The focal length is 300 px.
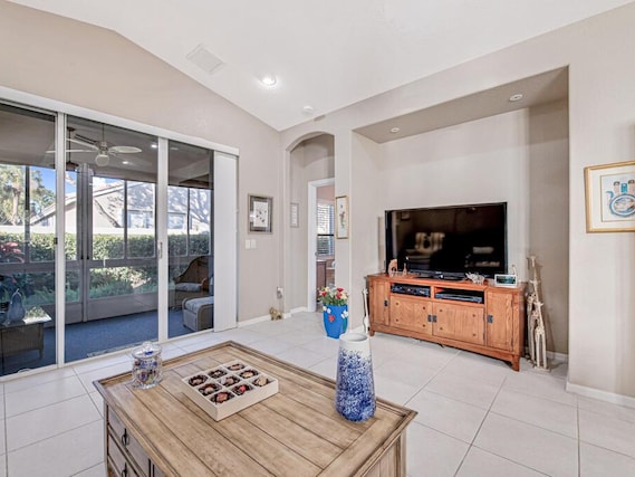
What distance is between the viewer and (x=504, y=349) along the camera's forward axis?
2.94 meters

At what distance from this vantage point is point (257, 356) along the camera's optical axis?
1813mm

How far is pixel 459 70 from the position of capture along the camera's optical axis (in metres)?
2.97

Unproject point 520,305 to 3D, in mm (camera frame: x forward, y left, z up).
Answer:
(2972, -1916, -636)

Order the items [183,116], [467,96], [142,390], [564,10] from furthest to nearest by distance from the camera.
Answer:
[183,116], [467,96], [564,10], [142,390]

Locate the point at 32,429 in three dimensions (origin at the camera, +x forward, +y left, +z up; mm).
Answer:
(1897, 1868, -1251)

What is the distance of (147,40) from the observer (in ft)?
10.3

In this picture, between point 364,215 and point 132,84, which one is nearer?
point 132,84

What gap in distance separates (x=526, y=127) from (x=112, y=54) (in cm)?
435

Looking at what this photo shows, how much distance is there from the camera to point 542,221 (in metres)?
3.21

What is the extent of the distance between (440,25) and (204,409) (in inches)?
126

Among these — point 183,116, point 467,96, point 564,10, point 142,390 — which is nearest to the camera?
point 142,390

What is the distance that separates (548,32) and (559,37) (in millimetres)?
92

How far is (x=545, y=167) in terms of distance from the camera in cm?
319

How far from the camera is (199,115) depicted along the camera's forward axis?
373 cm

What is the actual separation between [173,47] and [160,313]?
9.66 feet

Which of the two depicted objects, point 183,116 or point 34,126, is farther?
point 183,116

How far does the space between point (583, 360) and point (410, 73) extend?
9.67 feet

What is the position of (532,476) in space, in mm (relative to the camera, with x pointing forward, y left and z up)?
(1613, -1101, -1222)

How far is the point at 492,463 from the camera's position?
1.71 meters

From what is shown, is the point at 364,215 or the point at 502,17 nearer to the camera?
the point at 502,17

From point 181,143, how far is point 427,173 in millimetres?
3103

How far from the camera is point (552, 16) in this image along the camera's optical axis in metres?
2.44
